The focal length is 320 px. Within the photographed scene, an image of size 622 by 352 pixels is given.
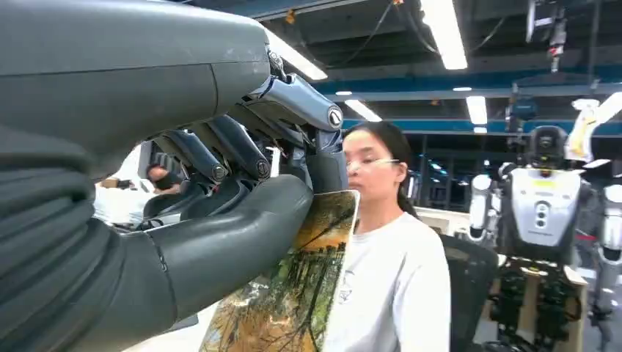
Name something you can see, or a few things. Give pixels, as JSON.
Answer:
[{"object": "card", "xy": [293, 286]}]

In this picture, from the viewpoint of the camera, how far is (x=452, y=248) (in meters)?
0.802

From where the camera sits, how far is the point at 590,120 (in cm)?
157.3
